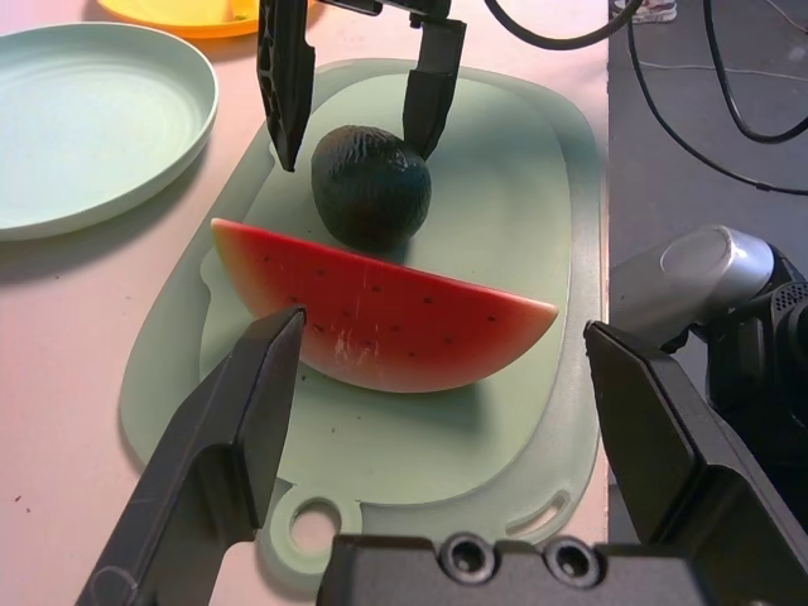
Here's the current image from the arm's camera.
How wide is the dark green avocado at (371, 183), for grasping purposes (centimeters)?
6.2 cm
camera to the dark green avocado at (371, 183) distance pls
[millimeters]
239 mm
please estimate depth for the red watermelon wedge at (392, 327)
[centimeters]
18.3 cm
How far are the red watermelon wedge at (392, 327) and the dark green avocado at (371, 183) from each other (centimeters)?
8.8 cm
